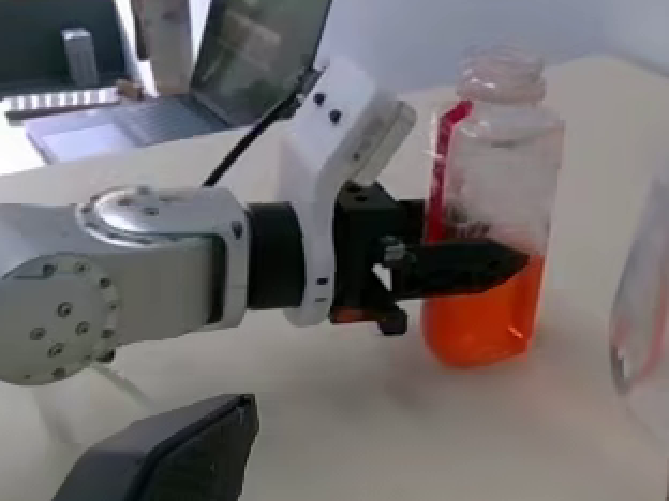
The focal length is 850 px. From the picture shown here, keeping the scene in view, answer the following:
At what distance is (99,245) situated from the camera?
338 millimetres

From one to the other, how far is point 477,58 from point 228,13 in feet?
3.005

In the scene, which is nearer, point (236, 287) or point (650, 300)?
point (650, 300)

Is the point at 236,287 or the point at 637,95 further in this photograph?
the point at 637,95

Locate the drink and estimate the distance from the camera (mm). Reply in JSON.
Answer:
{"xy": [483, 311], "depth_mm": 410}

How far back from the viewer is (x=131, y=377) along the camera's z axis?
0.440 meters

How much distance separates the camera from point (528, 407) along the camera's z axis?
1.303 feet

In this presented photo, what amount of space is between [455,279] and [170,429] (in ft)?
1.003

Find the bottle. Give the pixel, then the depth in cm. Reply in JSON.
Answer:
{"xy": [487, 206], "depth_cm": 37.9}

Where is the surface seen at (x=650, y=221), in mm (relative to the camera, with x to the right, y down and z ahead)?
(91, -9, 236)

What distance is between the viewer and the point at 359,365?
43.9 centimetres

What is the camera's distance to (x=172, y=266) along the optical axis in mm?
352

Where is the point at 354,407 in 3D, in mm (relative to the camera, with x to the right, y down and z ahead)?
(10, 77, 407)

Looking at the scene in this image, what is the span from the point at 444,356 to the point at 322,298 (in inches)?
3.35

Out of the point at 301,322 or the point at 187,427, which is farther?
the point at 301,322

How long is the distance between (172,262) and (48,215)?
4.9 cm

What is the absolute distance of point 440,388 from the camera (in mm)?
417

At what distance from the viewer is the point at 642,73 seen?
885 mm

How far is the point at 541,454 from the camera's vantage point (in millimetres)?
365
